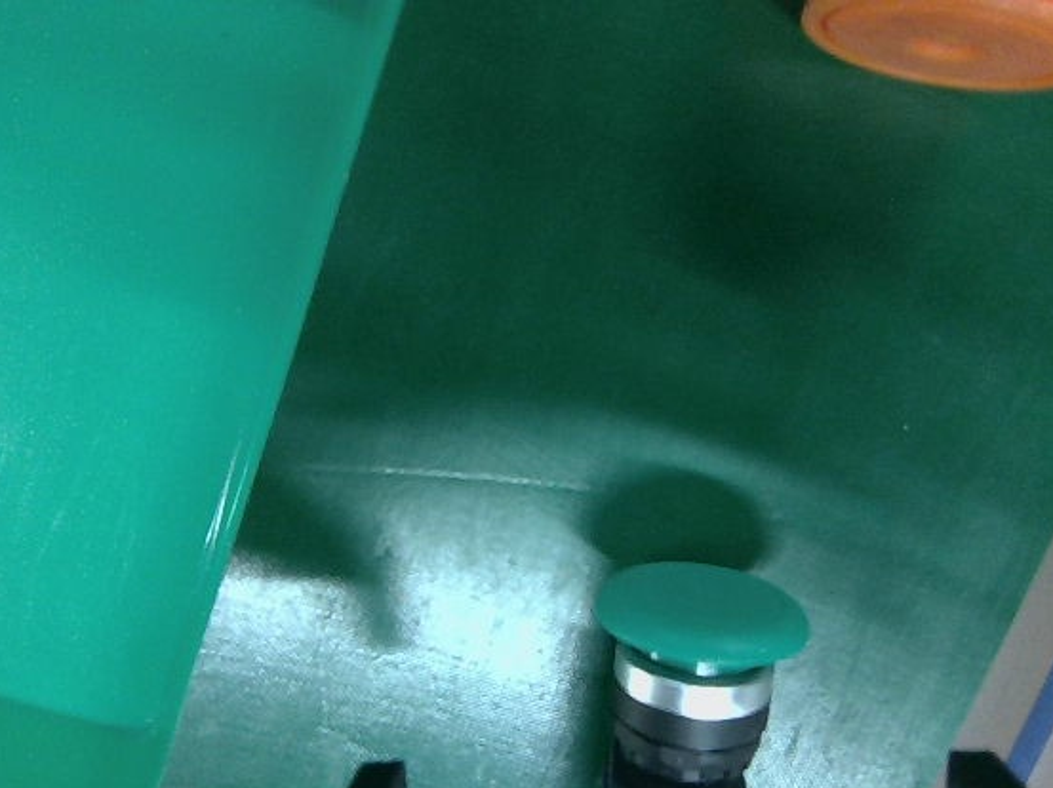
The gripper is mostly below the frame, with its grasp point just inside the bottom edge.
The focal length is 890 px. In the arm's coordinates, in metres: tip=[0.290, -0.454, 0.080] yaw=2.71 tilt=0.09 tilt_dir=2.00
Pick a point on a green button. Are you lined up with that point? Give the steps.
Green button: at (701, 619)
Spot straight below the gripper: (670, 775)
Error right in the picture ≈ 0.005 m
Error up in the picture ≈ 0.029 m
Picture right, in the arm's axes = (cos(yaw), sin(yaw)) = (cos(2.71), sin(2.71)) = (-0.908, 0.418)
Picture up, in the arm's axes = (-sin(yaw), cos(yaw)) = (-0.418, -0.908)
Move = error right · picture right + error up · picture up = 0.005 · (-0.908, 0.418) + 0.029 · (-0.418, -0.908) = (-0.017, -0.024) m
Goal = tip + move = (0.290, -0.454) + (-0.017, -0.024) = (0.273, -0.478) m
Distance to move = √((-0.017)² + (-0.024)²) = 0.029 m
Lined up (within 0.02 m)? 0.029 ≥ 0.02, so no
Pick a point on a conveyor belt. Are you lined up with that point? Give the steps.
Conveyor belt: at (562, 286)
Spot straight below the gripper: (670, 775)
Error right in the picture ≈ -0.017 m
Error up in the picture ≈ 0.088 m
Picture right, in the arm's axes = (cos(yaw), sin(yaw)) = (cos(2.71), sin(2.71)) = (-0.908, 0.418)
Picture up, in the arm's axes = (-sin(yaw), cos(yaw)) = (-0.418, -0.908)
Move = error right · picture right + error up · picture up = -0.017 · (-0.908, 0.418) + 0.088 · (-0.418, -0.908) = (-0.021, -0.087) m
Goal = tip + move = (0.290, -0.454) + (-0.021, -0.087) = (0.269, -0.541) m
Distance to move = √((-0.021)² + (-0.087)²) = 0.089 m
Lined up (within 0.02 m)? 0.089 ≥ 0.02, so no
